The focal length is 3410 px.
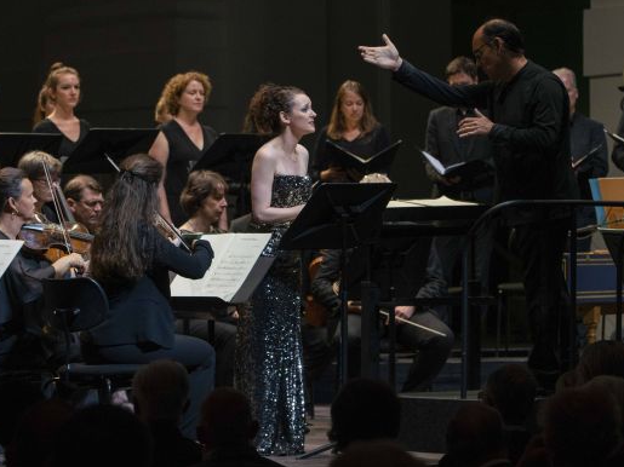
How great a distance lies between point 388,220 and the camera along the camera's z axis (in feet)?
46.9

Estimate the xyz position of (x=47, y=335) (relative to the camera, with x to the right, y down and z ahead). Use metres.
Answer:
(-1.13, 0.44, 14.56)

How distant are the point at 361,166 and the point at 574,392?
8.32 meters

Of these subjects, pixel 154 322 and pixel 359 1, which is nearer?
pixel 154 322

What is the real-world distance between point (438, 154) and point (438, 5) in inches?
193

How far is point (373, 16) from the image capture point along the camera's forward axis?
24.0 m

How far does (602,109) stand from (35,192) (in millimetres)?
5726

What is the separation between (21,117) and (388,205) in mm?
11963

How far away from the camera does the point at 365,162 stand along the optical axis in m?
15.9

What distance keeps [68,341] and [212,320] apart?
234 centimetres

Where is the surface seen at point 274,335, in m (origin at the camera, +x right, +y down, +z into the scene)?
(-0.17, 0.45, 15.13)

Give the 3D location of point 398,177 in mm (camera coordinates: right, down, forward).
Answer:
(599, -392, 23758)

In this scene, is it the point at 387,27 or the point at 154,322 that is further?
the point at 387,27

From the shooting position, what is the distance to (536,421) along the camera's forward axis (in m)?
12.7

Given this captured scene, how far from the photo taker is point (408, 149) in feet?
77.9

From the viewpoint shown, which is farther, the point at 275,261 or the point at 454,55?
the point at 454,55

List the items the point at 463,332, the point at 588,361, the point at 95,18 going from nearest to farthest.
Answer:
the point at 588,361
the point at 463,332
the point at 95,18

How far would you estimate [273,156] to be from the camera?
15.2 m

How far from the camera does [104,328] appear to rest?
14010 millimetres

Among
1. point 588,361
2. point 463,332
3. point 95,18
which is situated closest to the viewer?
point 588,361

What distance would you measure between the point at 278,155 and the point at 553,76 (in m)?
1.68

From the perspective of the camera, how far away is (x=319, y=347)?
55.8ft

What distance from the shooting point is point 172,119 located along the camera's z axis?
19.6 meters
